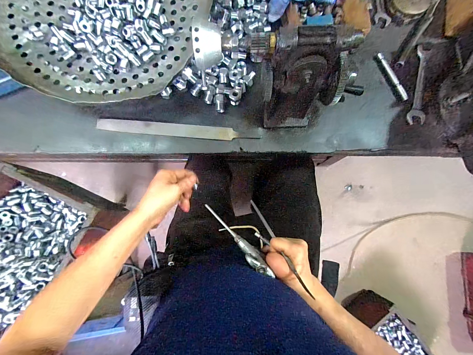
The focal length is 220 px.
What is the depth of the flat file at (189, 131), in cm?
40.9
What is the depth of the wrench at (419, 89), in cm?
42.5
